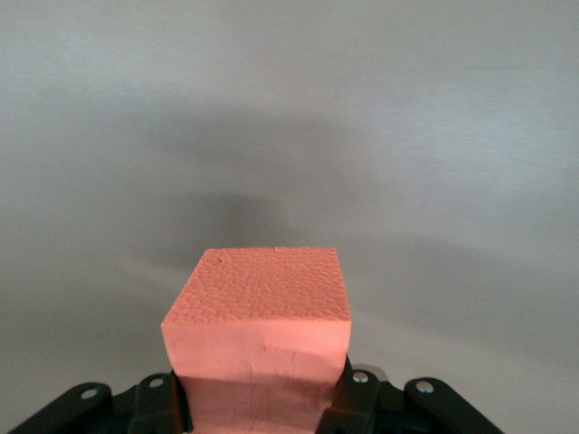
Input: In terms of distance from the camera, does pixel <243, 386> exceed pixel <491, 189>? True or false?
Output: false
Input: is pixel <199, 406> nearer to camera compared to pixel <518, 276>
True or false?
Output: true
Input: Find the distance between pixel <520, 178> and the camera.
Output: approximately 24.9 centimetres
Input: What's the straight distance from pixel <518, 276> over to pixel <520, 178>?
Output: approximately 7.5 centimetres
